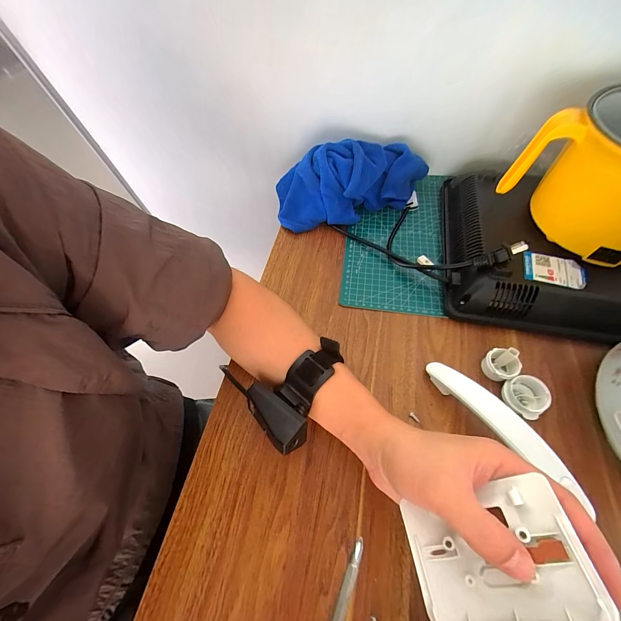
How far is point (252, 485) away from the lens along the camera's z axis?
0.959 ft

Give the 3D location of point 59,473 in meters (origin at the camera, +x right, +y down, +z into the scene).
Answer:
(-0.165, 0.107, 0.192)

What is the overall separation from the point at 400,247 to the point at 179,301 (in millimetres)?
326

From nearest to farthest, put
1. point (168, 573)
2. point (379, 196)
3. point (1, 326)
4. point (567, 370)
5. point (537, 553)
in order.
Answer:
point (1, 326) → point (537, 553) → point (168, 573) → point (567, 370) → point (379, 196)

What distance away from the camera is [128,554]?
0.310m

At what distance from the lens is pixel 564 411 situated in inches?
12.48

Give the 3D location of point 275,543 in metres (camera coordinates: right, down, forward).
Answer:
(-0.032, 0.213, 0.268)

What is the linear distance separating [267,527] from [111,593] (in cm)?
18.4

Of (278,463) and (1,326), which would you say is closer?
(1,326)

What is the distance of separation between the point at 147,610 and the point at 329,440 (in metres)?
0.206

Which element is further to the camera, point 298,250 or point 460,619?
point 298,250

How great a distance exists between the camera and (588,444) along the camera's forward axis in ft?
0.994

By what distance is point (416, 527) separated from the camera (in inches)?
8.30

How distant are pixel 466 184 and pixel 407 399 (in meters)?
0.348

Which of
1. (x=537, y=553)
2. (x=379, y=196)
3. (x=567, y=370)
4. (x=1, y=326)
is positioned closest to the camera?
(x=1, y=326)

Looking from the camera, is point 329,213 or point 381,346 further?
point 329,213

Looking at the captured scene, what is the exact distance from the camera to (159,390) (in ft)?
1.432

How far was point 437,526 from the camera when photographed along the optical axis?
20.8cm

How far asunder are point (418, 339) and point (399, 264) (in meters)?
0.115

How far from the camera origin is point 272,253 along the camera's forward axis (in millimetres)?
446

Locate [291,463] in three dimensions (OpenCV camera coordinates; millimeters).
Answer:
(-20, 158, 300)

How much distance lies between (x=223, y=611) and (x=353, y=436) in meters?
0.181

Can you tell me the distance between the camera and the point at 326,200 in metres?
0.442
